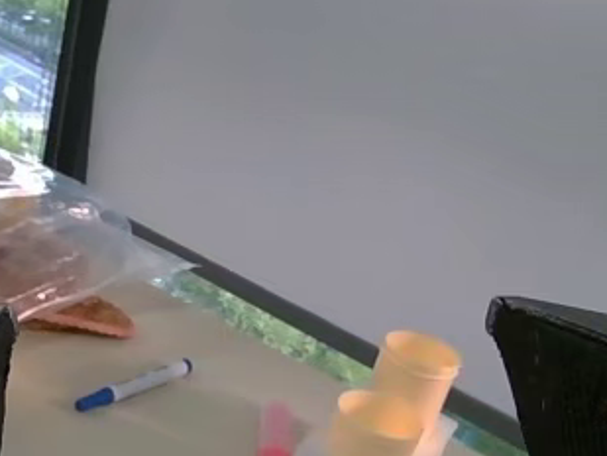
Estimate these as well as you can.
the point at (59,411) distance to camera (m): 0.539
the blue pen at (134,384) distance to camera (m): 0.591
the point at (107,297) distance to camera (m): 0.744
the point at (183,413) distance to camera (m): 0.584
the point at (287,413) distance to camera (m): 0.623
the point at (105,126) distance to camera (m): 0.991
